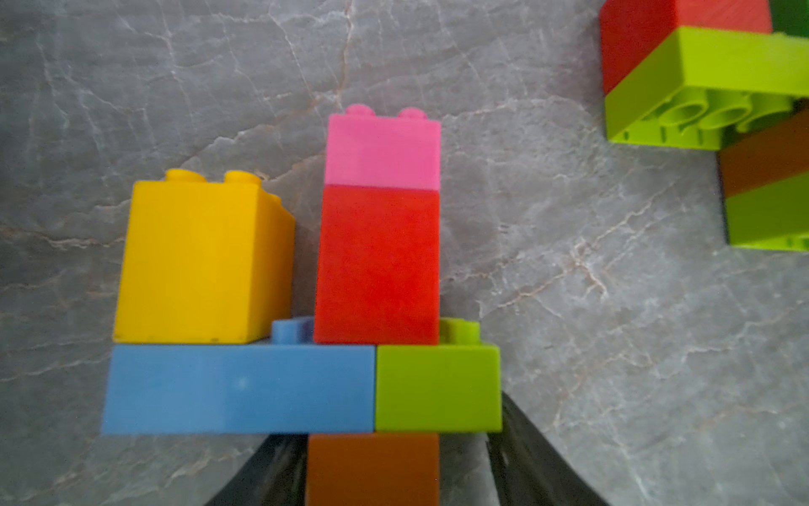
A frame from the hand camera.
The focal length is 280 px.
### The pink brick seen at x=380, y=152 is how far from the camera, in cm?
7.9

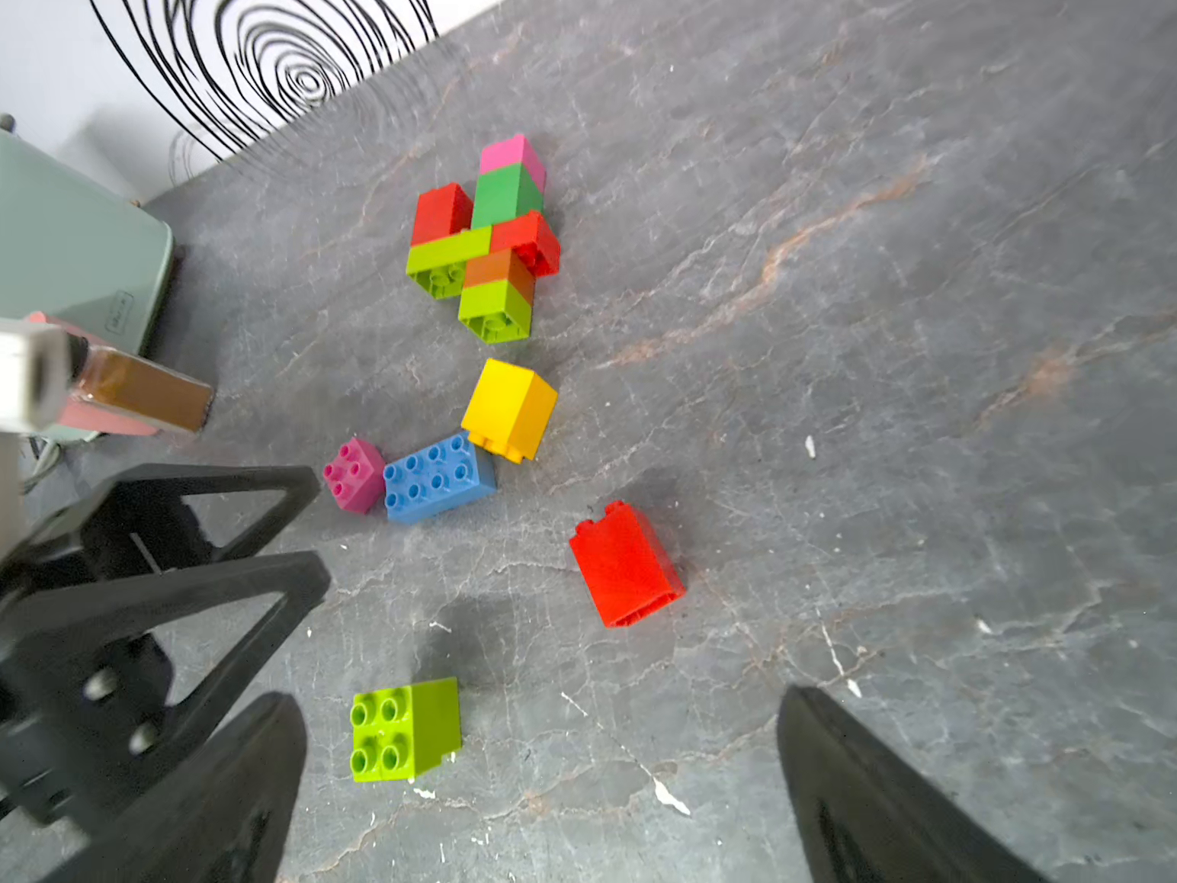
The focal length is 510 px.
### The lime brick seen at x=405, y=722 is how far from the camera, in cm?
21.2

